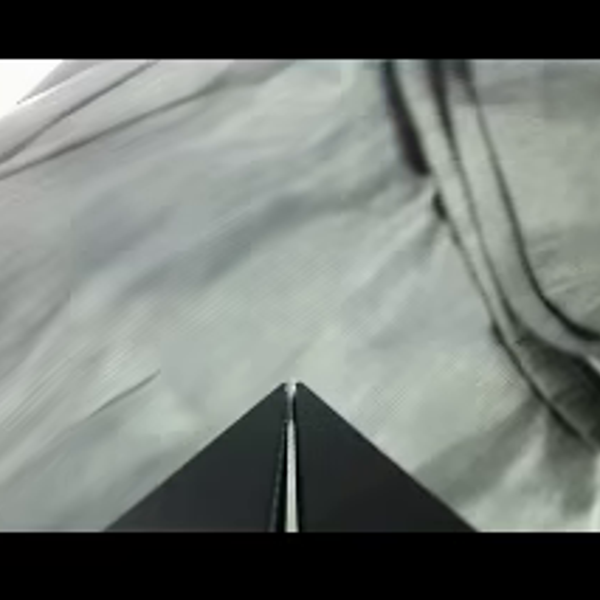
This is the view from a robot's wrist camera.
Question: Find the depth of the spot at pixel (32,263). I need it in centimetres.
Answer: Its depth is about 20.7 cm.

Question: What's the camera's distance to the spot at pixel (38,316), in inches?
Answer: Maybe 8.2 in.

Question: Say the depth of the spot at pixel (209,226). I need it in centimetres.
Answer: Estimated at 22.7 cm.

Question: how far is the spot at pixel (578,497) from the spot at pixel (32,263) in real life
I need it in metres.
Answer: About 0.263 m.

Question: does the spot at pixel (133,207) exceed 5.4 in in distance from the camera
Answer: Yep

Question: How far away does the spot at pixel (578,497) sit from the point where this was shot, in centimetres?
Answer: Estimated at 32.1 cm.

